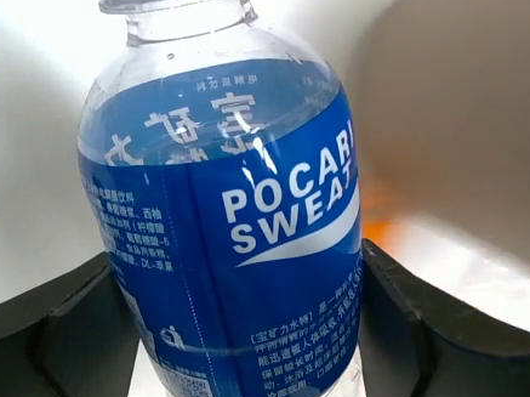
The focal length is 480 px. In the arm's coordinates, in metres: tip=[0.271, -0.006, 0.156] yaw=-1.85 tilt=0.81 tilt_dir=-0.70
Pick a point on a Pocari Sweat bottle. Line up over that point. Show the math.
Pocari Sweat bottle: pixel (217, 156)
Spot straight below the gripper: (160, 185)
Offset right in the picture ≈ -0.026 m, ignoring height (the point only appears right of the landing spot because of the viewpoint)
Offset up in the picture ≈ 0.034 m
Picture right, in the arm's axes = (cos(yaw), sin(yaw)) = (cos(-1.85), sin(-1.85)) = (-0.276, -0.961)
Picture up, in the arm's axes = (-sin(yaw), cos(yaw)) = (0.961, -0.276)
Move = offset right × picture right + offset up × picture up = -0.026 × (-0.276, -0.961) + 0.034 × (0.961, -0.276) = (0.040, 0.016) m
Target = tip + move = (0.271, -0.006) + (0.040, 0.016) = (0.311, 0.010) m
Distance to move = √(0.040² + 0.016²) = 0.043 m
Lined up to begin with (within 0.02 m)? 0.043 ≥ 0.02, so no
